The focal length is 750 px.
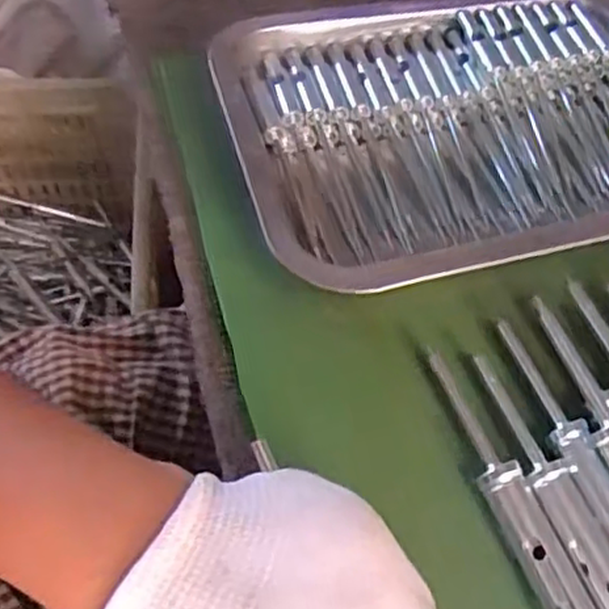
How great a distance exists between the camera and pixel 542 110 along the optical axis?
436 millimetres

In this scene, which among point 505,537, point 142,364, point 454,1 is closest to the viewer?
point 505,537

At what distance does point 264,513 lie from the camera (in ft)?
0.789

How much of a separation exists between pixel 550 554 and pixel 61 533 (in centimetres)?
18.0

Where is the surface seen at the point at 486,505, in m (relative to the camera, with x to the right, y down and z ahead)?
(0.076, 0.084, 0.310)

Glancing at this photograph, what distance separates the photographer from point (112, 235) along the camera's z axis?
0.970 m

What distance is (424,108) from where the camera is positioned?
0.414 m

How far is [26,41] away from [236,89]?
73.5 centimetres

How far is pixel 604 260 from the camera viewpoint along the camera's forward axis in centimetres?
37.6

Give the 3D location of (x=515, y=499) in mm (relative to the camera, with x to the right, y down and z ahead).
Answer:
(86, 79, 300)

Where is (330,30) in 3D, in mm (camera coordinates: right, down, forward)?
(15, -159, 431)

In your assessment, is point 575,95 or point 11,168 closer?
point 575,95

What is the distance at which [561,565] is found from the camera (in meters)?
0.290

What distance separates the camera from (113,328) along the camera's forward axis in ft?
1.662

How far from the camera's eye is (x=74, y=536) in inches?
9.53

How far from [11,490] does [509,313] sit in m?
0.230

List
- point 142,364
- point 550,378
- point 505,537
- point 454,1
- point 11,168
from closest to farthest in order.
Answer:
1. point 505,537
2. point 550,378
3. point 454,1
4. point 142,364
5. point 11,168

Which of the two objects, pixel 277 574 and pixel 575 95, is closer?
pixel 277 574

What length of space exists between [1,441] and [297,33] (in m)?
0.271

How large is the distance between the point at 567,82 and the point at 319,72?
15.0cm

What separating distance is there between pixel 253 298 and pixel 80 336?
0.188m

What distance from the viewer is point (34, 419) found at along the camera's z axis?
0.277 m
